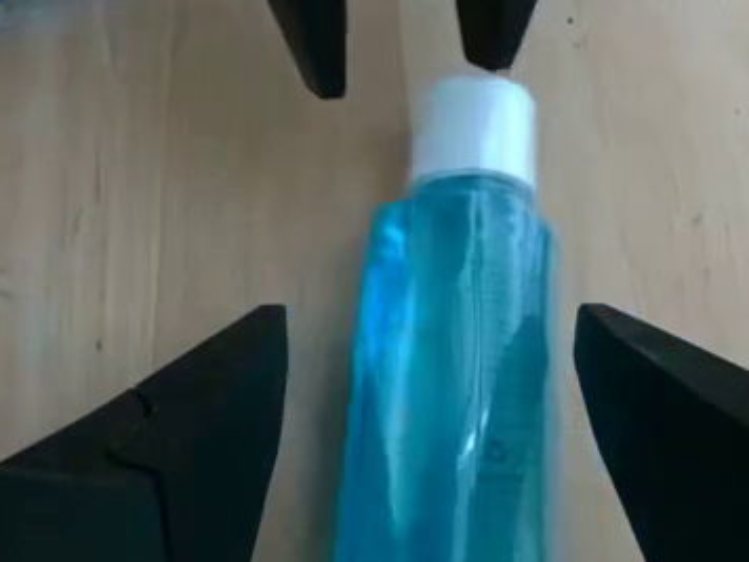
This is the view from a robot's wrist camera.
<question>Measure the sideways offset of the white cap from the jaws. In centimeters, please.</question>
<answer>Right by 0.8 cm.</answer>
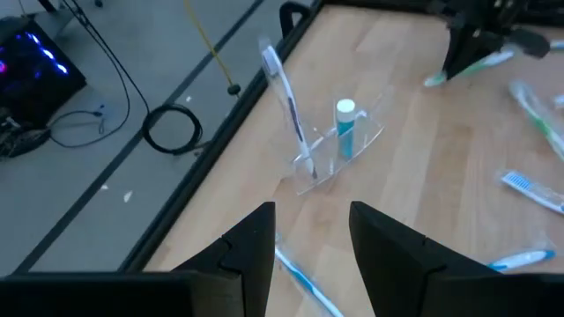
<question>Measure the sideways offset of the toothbrush at column 539, row 193 from the jaws. In centimeters, please.</question>
<answer>Right by 30.7 cm.</answer>
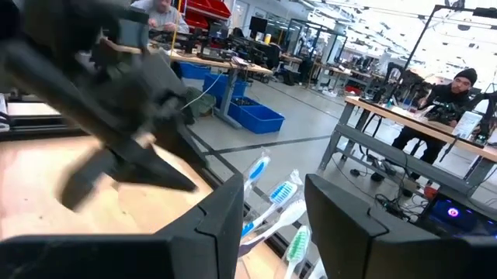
<question>Measure the sideways offset of the toothbrush at column 285, row 191 from the jaws. In centimeters, please.</question>
<answer>Right by 2.7 cm.</answer>
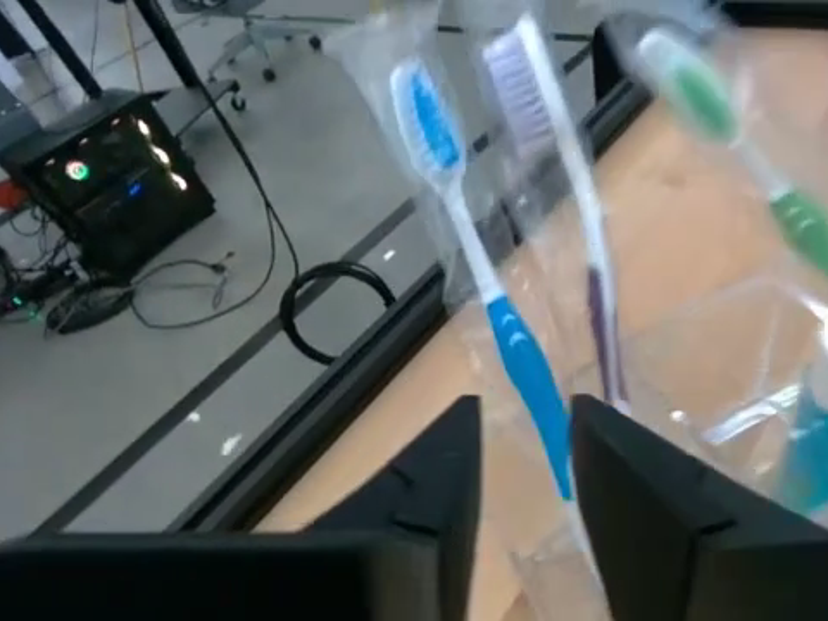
<question>Measure the sideways offset of the toothbrush at column 801, row 223 from the jaws. In centimeters, please.</question>
<answer>Right by 15.4 cm.</answer>
